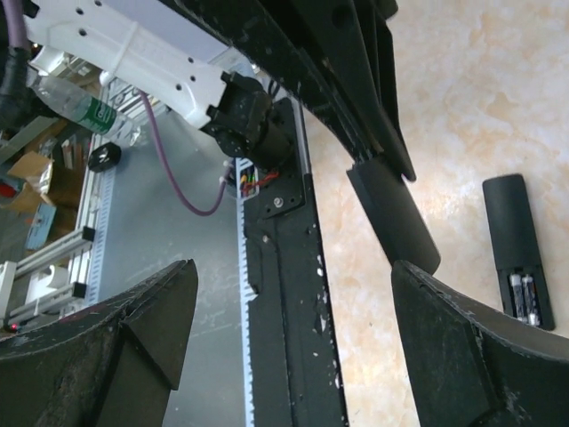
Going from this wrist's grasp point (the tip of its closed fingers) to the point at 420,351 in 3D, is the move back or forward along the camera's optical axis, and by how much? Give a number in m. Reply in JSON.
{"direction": "back", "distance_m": 0.036}

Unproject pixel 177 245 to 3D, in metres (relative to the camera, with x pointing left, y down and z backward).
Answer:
(0.177, 0.052, -0.645)

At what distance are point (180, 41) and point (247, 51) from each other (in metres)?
0.688

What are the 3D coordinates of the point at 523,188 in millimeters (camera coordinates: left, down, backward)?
(-231, -24, -360)

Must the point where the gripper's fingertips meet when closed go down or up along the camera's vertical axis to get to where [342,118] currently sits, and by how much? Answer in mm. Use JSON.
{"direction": "up", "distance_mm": 60}

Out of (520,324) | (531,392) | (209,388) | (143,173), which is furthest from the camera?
(143,173)

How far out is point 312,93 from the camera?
153 mm

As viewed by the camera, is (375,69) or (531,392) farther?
(375,69)

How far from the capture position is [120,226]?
2.520 ft

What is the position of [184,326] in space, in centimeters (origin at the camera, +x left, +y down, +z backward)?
(3.4, 3.9, -13.4)

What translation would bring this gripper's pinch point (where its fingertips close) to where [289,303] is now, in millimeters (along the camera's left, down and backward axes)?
(-4, 91, -331)

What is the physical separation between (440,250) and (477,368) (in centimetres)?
34.4

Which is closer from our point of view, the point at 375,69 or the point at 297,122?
the point at 375,69

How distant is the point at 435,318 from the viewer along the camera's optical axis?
100mm

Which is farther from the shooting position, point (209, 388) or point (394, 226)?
point (209, 388)

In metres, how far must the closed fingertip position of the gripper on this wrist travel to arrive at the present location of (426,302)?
0.056

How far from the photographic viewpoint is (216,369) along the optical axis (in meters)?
0.507

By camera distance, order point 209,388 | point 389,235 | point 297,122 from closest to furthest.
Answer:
point 389,235, point 209,388, point 297,122

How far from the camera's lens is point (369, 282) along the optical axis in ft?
1.415

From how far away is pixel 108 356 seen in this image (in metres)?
0.083

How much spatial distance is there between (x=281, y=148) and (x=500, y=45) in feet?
0.975

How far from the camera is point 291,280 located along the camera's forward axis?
1.608 feet

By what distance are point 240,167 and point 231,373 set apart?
12.09 inches

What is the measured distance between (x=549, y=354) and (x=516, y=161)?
1.253 ft

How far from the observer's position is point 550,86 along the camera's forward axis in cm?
38.8

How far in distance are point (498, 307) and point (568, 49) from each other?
283mm

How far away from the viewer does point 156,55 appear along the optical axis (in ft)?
1.383
